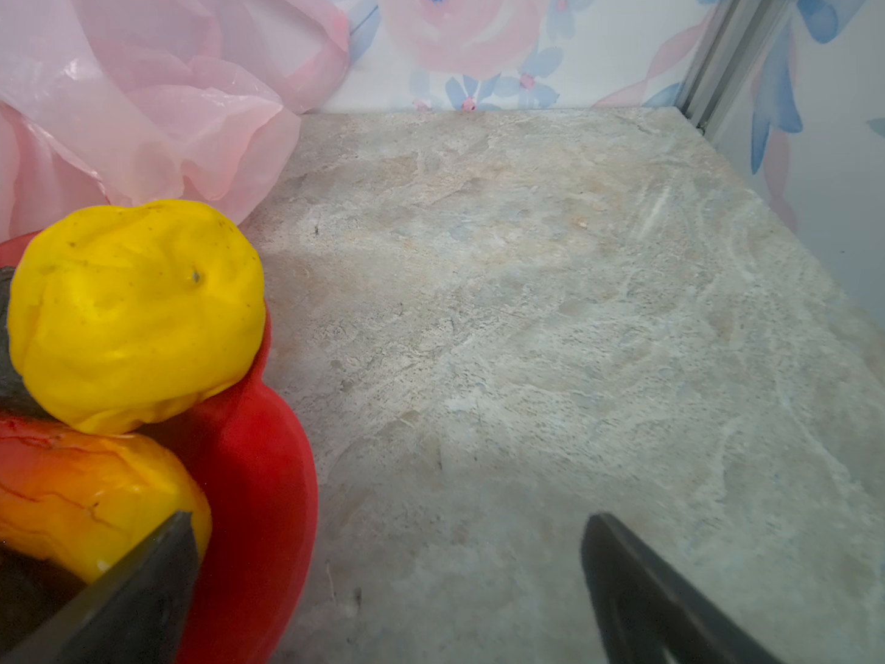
<question>Break down the path from the hand to the yellow lemon seen at (134, 311) into its three gripper-frame parts. Use a full sentence.</question>
<answer>The move that takes the tool tip to the yellow lemon seen at (134, 311), in its own frame, is 0.07 m to the left, 0.04 m up and 0.04 m forward.</answer>
